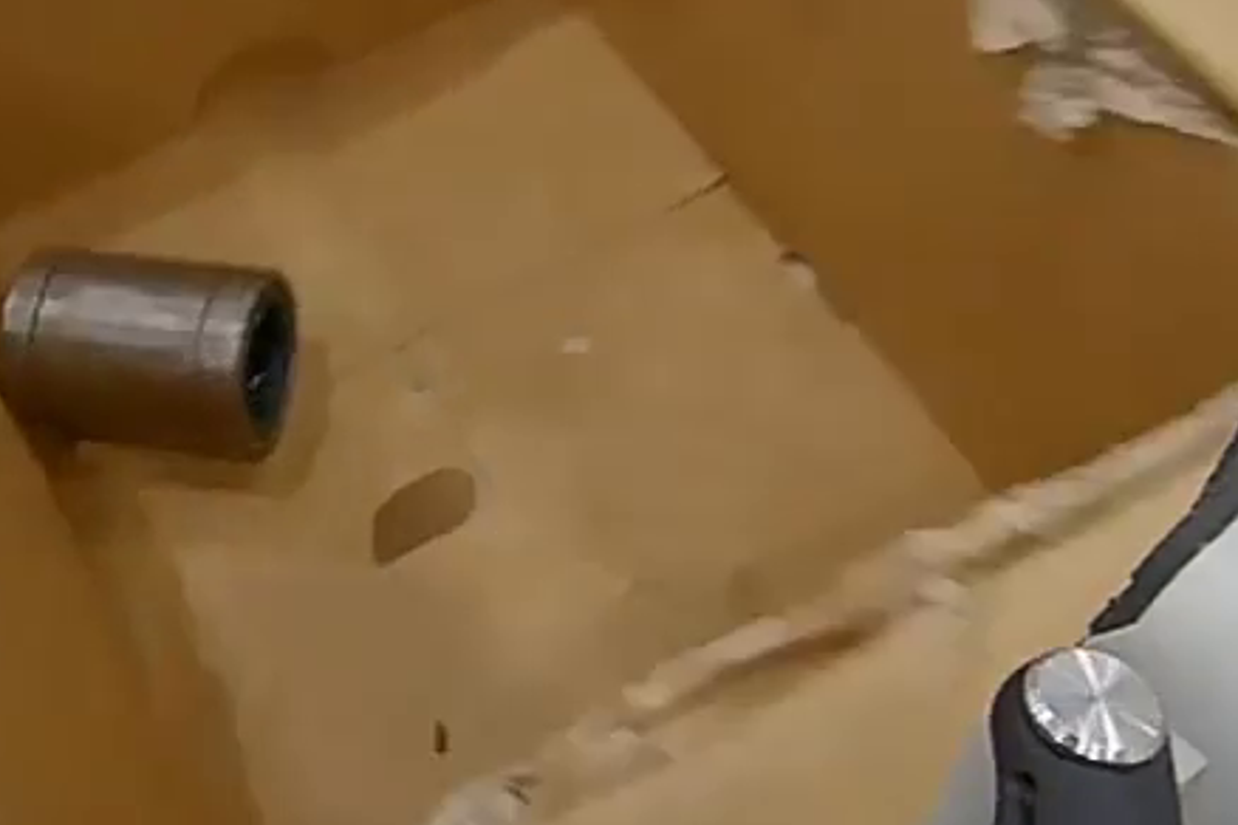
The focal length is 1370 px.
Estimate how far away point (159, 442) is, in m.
0.376
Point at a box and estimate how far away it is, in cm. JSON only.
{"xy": [801, 38], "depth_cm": 33.3}
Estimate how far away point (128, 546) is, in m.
0.385
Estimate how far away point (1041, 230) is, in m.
0.276
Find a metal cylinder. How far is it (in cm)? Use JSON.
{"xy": [108, 348], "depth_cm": 36.7}
